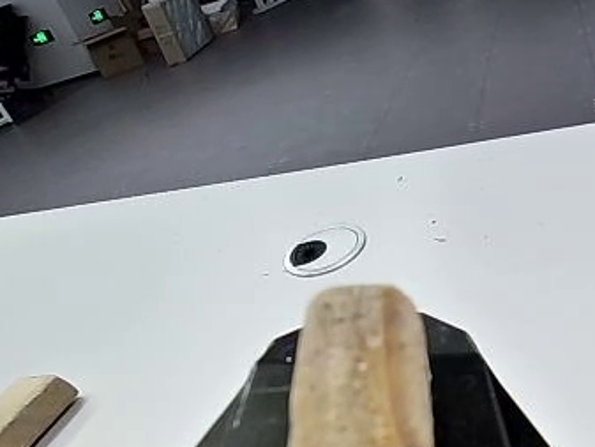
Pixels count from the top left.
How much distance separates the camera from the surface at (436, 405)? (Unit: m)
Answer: Around 0.064 m
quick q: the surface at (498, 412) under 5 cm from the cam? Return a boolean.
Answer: False
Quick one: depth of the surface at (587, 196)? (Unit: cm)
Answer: Around 30.4 cm
